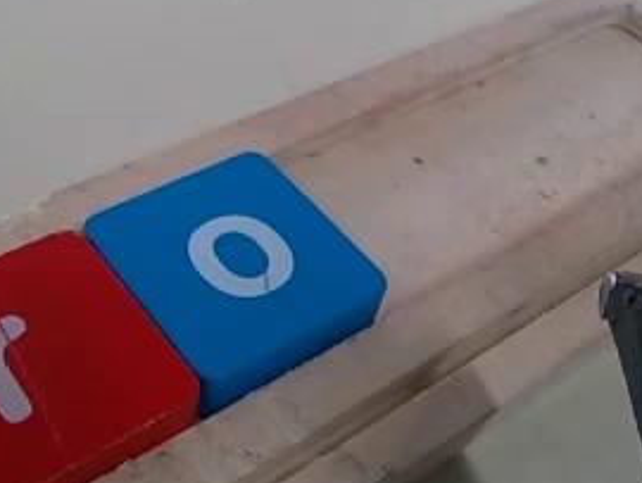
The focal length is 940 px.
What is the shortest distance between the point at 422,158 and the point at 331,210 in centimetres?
2.1

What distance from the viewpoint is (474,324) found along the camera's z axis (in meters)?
0.13

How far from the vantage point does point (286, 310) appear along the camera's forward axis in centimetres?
12.0

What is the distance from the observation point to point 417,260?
5.49 inches

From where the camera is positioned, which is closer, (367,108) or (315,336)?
(315,336)

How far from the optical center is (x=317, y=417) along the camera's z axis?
11.7 cm

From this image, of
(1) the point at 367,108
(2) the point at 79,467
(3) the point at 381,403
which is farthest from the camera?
(1) the point at 367,108

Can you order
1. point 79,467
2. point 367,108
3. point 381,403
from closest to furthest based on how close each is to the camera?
1. point 79,467
2. point 381,403
3. point 367,108

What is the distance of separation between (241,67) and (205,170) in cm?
4.1

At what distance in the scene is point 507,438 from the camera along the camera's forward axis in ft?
0.42

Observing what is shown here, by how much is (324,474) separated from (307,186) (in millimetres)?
49

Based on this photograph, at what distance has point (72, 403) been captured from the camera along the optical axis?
0.347 feet

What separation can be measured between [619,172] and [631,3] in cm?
4.7

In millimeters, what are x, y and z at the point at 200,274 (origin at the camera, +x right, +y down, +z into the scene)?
(-16, 4, 121)

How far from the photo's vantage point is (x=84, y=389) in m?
0.11

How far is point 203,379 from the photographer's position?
111 mm

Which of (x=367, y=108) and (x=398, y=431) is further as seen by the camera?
(x=367, y=108)

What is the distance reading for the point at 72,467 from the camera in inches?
3.98

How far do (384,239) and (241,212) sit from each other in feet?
0.08

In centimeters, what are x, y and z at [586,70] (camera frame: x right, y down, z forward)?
(4.9, -3.2, 18.1)

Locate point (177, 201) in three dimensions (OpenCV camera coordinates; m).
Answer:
(-0.020, -0.006, 0.129)

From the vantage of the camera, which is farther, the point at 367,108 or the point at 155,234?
the point at 367,108
